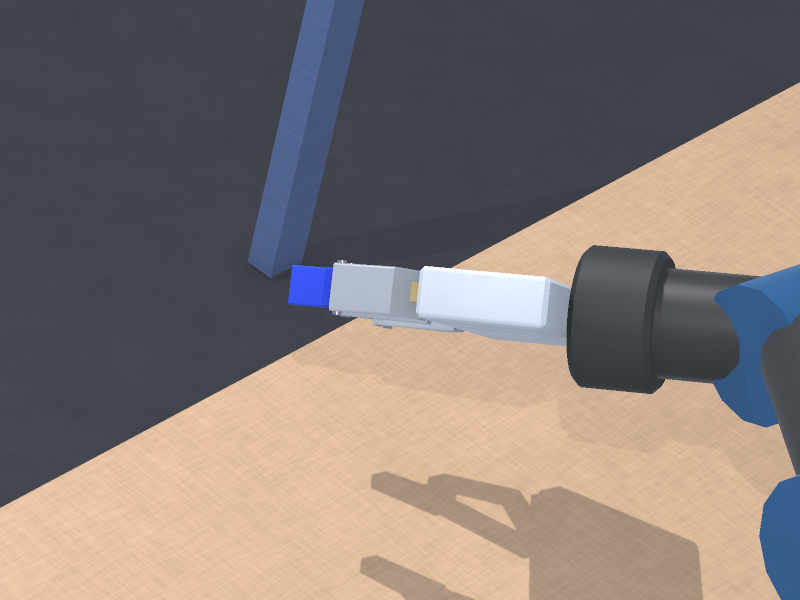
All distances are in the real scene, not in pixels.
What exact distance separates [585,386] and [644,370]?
0.038 m

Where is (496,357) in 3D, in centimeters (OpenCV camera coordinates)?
(5.2, 3.1, 184.2)

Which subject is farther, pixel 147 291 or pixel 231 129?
pixel 231 129

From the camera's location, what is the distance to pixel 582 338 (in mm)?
1626

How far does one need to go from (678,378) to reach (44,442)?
150.3cm

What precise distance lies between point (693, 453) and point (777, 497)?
0.410 m

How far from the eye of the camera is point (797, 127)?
208.3 cm

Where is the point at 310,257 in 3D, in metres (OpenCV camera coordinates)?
(-0.088, -0.042, 3.372)

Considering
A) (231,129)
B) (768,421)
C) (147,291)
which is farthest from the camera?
(231,129)

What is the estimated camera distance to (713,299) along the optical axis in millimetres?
1620

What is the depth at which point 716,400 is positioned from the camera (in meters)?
1.852

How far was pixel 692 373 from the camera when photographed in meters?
1.631

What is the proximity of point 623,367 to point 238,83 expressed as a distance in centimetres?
199.3

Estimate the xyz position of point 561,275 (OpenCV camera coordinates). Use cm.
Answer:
(9.0, -1.4, 191.3)

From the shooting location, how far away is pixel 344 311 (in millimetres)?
1639

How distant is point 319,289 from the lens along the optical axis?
1659mm

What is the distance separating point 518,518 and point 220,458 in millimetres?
154

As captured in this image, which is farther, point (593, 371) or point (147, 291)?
point (147, 291)

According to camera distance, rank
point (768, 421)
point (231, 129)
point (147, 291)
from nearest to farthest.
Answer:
point (768, 421) → point (147, 291) → point (231, 129)

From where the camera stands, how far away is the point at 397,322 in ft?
5.613

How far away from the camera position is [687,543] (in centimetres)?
175.2

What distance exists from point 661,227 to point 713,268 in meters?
0.042
